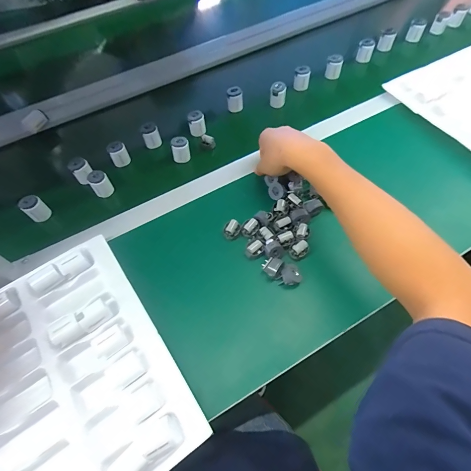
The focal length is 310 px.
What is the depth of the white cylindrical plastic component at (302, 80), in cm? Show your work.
Edges: (303, 65), (300, 91)
Actual span ≈ 5.7 cm
Apparent span = √((303 − 300)² + (91 − 65)²) = 26 px
Distance from the camera = focal length × actual span / apparent span = 310 × 5.7 / 26 = 68.0 cm
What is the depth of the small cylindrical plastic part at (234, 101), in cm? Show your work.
Edges: (234, 86), (236, 113)
Actual span ≈ 5.5 cm
Apparent span = √((236 − 234)² + (113 − 86)²) = 27 px
Distance from the camera = focal length × actual span / apparent span = 310 × 5.5 / 27 = 63.1 cm
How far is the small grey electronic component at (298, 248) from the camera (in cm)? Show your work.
Edges: (290, 256), (308, 244)
Actual span ≈ 3.2 cm
Apparent span = √((308 − 290)² + (256 − 244)²) = 22 px
Distance from the camera = focal length × actual span / apparent span = 310 × 3.2 / 22 = 45.1 cm
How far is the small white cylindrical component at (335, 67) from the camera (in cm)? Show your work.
Edges: (336, 54), (331, 80)
Actual span ≈ 5.8 cm
Apparent span = √((336 − 331)² + (80 − 54)²) = 26 px
Distance from the camera = focal length × actual span / apparent span = 310 × 5.8 / 26 = 69.2 cm
